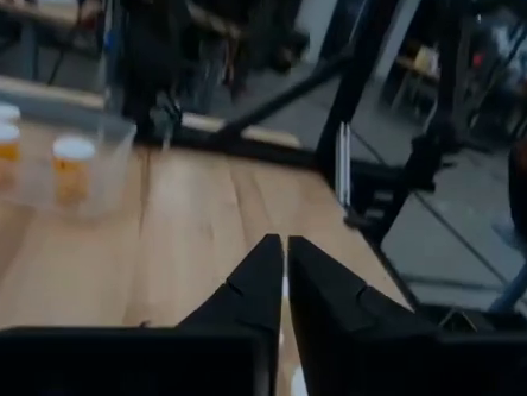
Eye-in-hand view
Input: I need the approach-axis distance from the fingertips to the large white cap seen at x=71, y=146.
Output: 346 mm.
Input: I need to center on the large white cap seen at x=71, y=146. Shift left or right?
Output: Left.
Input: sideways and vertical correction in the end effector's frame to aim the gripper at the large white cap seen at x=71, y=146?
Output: 229 mm to the left / 50 mm down.
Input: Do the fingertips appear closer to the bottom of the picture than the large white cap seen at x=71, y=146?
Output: Yes.
